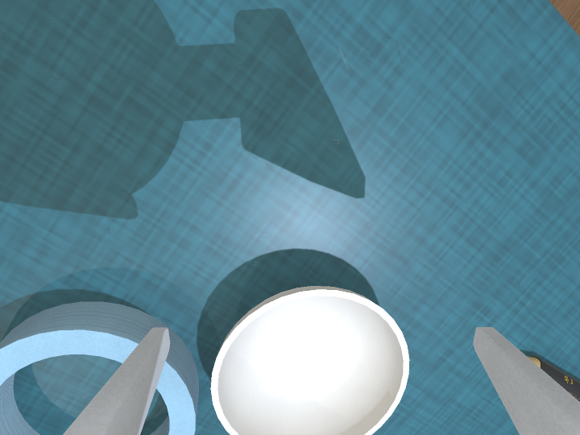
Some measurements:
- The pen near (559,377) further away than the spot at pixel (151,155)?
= yes
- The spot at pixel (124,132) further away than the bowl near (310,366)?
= no
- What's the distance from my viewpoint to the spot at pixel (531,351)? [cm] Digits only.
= 23.4
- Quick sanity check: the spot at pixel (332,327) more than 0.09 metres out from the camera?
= yes
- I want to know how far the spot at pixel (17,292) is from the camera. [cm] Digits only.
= 17.9
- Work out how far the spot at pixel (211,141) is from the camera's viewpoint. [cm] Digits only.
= 17.3
